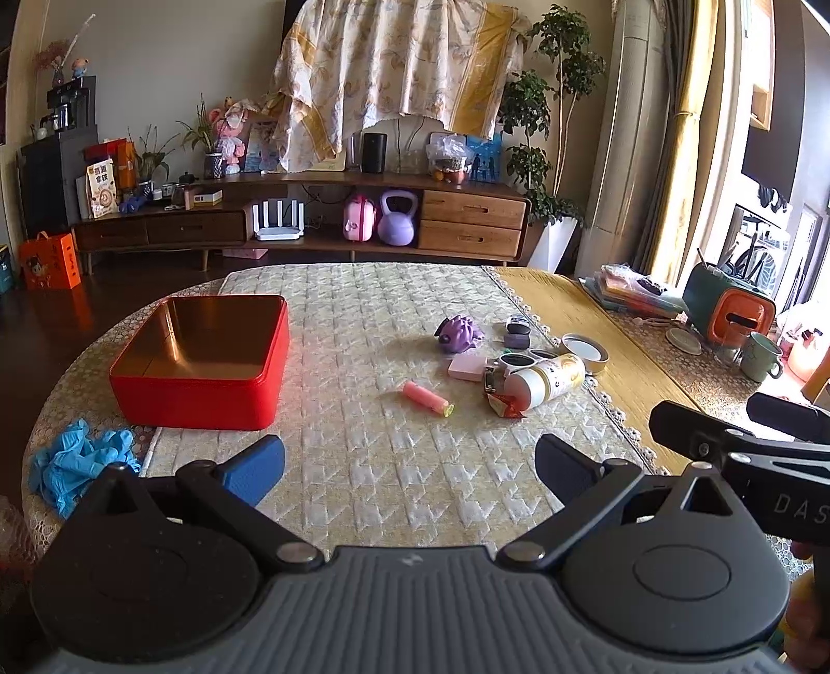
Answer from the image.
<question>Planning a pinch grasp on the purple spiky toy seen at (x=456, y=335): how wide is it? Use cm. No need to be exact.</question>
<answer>5 cm</answer>
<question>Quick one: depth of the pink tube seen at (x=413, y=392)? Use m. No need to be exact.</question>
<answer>0.42 m</answer>
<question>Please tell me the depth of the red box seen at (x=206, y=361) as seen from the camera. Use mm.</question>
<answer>462 mm</answer>
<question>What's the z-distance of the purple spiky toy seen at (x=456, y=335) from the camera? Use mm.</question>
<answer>492 mm</answer>
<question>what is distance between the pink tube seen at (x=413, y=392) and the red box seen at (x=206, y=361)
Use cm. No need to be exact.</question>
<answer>28 cm</answer>
